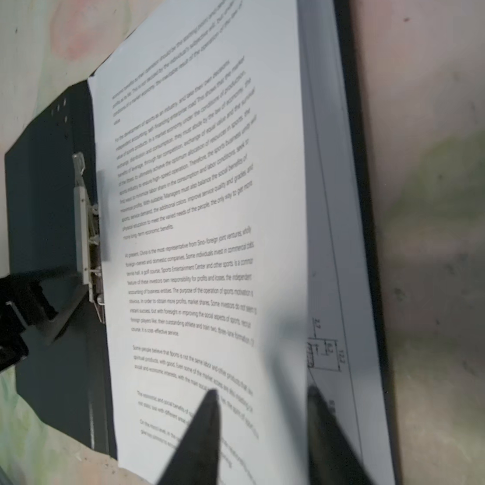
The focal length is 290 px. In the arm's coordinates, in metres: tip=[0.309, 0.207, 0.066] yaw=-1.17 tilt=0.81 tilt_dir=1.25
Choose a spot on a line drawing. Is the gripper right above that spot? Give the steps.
Line drawing: at (331, 354)
Spot straight below the gripper: (317, 358)
Error right in the image ≈ 0.005 m
Error up in the image ≈ 0.002 m
Image right, in the arm's axes = (cos(yaw), sin(yaw)) = (cos(-1.17), sin(-1.17)) = (0.390, -0.921)
Image up, in the arm's axes = (-sin(yaw), cos(yaw)) = (0.921, 0.390)
Move = error right × image right + error up × image up = 0.005 × (0.390, -0.921) + 0.002 × (0.921, 0.390) = (0.004, -0.004) m
New position = tip + move = (0.309, 0.207) + (0.004, -0.004) = (0.313, 0.203) m
Distance to move = √(0.004² + (-0.004)²) = 0.006 m
Lined up (within 0.02 m)? 0.006 < 0.02, so yes
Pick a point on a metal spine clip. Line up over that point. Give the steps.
Metal spine clip: at (86, 232)
Spot straight below the gripper: (317, 358)
Error right in the image ≈ -0.203 m
Error up in the image ≈ 0.057 m
Image right, in the arm's axes = (cos(yaw), sin(yaw)) = (cos(-1.17), sin(-1.17)) = (0.390, -0.921)
Image up, in the arm's axes = (-sin(yaw), cos(yaw)) = (0.921, 0.390)
Move = error right × image right + error up × image up = -0.203 × (0.390, -0.921) + 0.057 × (0.921, 0.390) = (-0.027, 0.209) m
New position = tip + move = (0.309, 0.207) + (-0.027, 0.209) = (0.282, 0.416) m
Distance to move = √((-0.027)² + 0.209²) = 0.211 m
Lined up before the move (within 0.02 m)? 0.211 ≥ 0.02, so no
